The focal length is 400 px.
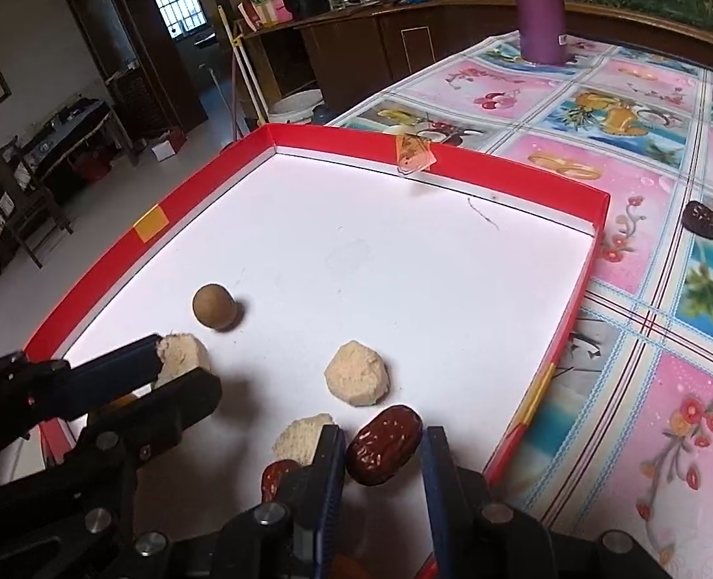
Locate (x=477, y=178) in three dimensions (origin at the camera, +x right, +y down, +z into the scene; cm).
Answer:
(6.9, -6.6, 22.1)

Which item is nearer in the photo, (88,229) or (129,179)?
(88,229)

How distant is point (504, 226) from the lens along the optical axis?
0.21 meters

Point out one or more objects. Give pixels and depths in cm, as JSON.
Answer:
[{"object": "brown longan", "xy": [214, 305], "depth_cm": 18.1}, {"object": "dark date", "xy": [702, 216], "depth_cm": 16.3}, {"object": "red date", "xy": [385, 446], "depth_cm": 11.0}]

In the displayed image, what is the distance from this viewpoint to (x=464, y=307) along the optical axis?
0.17m

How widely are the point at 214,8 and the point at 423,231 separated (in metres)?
2.21

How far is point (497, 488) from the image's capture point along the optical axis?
122 millimetres

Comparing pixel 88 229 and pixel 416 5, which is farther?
pixel 88 229

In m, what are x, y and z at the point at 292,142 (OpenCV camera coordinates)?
(-0.052, -0.118, 0.304)

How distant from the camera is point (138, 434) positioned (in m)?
0.10

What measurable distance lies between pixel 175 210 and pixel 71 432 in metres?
0.17

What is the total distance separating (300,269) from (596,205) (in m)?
0.16

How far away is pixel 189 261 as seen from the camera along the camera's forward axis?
246 millimetres

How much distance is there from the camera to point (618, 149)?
24.4 cm

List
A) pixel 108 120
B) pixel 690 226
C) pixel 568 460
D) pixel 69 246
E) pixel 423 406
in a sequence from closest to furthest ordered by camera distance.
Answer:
pixel 568 460 < pixel 423 406 < pixel 690 226 < pixel 69 246 < pixel 108 120

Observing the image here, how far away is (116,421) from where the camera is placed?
0.10 m

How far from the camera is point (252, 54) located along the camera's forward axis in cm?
177.7

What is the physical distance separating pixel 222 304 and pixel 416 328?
0.09 metres
